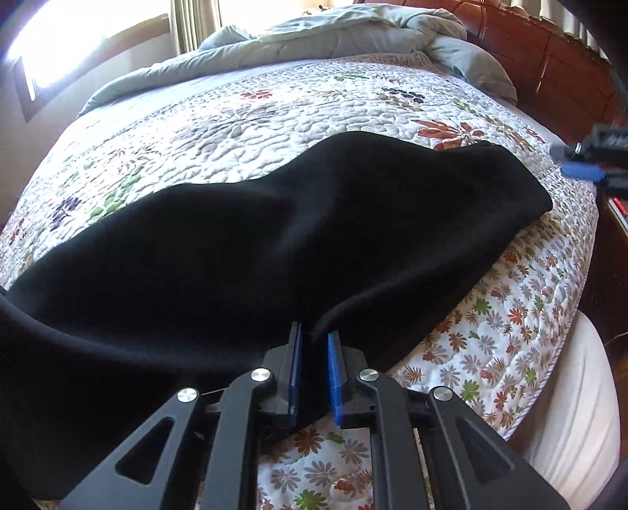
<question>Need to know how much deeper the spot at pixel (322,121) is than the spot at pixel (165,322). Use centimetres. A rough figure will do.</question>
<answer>Approx. 14 centimetres</answer>
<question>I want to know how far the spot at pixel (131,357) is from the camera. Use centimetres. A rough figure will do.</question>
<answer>Approx. 10 centimetres</answer>
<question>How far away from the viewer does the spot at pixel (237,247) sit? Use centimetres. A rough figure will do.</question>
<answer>Approx. 13 centimetres</answer>
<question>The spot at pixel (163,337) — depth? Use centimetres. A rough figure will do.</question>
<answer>Approx. 11 centimetres</answer>
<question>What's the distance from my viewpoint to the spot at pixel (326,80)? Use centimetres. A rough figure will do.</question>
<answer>Approx. 40 centimetres</answer>
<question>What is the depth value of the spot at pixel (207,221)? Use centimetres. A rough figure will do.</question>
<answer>Approx. 13 centimetres</answer>
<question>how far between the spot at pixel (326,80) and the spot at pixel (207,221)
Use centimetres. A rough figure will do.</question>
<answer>Approx. 47 centimetres</answer>
